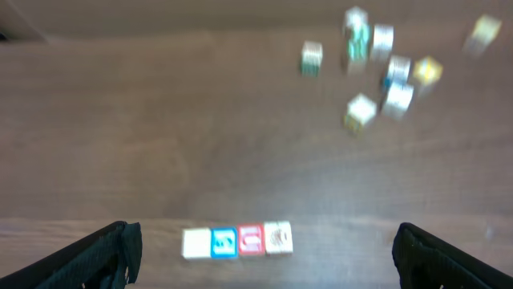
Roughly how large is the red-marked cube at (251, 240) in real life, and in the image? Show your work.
Physical size ~ 3.2 cm
Endpoints: (250, 224), (252, 254)
Size in the image = sqrt((252 - 250)**2 + (254 - 224)**2) = 30 px
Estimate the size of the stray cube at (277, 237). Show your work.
Physical size ~ 2.9 cm
Endpoints: (264, 239), (291, 237)
Size in the image = sqrt((291 - 264)**2 + (239 - 237)**2) = 27 px
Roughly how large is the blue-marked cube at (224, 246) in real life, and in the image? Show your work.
Physical size ~ 3.1 cm
Endpoints: (224, 228), (224, 258)
Size in the image = 258 - 228 = 30 px
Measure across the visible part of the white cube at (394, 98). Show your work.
Physical size ~ 3.1 cm
Endpoints: (387, 95), (408, 104)
Size in the image = sqrt((408 - 387)**2 + (104 - 95)**2) = 23 px
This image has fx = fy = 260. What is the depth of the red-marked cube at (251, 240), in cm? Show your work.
Depth = focal length * physical size / size in the image = 260 * 3.2 / 30 = 27.7 cm
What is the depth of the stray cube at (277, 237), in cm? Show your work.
Depth = focal length * physical size / size in the image = 260 * 2.9 / 27 = 27.9 cm
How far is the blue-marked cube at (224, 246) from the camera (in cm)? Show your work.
Depth = focal length * physical size / size in the image = 260 * 3.1 / 30 = 26.9 cm
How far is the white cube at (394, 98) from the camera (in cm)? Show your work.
Depth = focal length * physical size / size in the image = 260 * 3.1 / 23 = 35.0 cm
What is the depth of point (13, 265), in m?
0.320
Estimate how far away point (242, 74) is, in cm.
45.5
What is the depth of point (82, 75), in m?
0.481
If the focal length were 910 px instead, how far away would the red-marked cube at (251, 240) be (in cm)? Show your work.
Depth = focal length * physical size / size in the image = 910 * 3.2 / 30 = 97.1 cm
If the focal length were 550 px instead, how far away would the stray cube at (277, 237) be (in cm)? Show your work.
Depth = focal length * physical size / size in the image = 550 * 2.9 / 27 = 59.1 cm
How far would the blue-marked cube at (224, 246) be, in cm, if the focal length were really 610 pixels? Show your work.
Depth = focal length * physical size / size in the image = 610 * 3.1 / 30 = 63.0 cm
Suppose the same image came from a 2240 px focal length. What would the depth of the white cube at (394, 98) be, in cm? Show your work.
Depth = focal length * physical size / size in the image = 2240 * 3.1 / 23 = 301.9 cm
